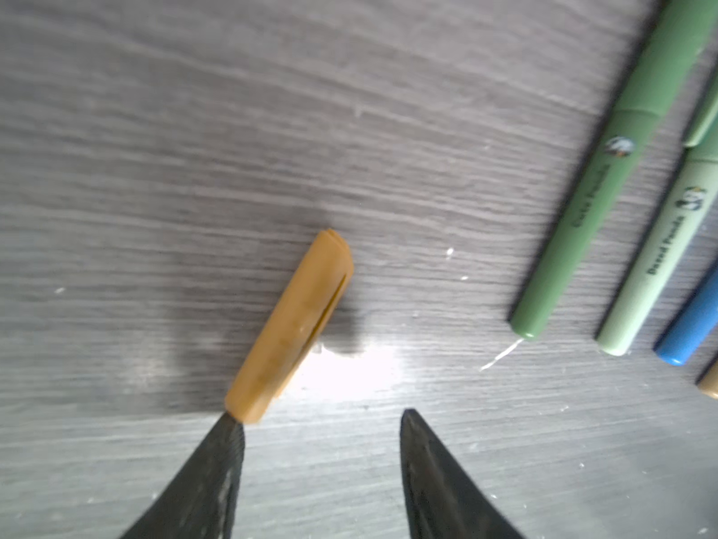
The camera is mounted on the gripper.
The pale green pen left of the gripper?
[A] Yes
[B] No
[B] No
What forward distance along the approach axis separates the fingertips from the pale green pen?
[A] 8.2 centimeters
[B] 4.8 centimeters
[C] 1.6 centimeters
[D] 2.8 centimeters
[B] 4.8 centimeters
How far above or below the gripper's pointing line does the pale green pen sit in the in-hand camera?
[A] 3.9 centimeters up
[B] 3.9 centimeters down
[A] 3.9 centimeters up
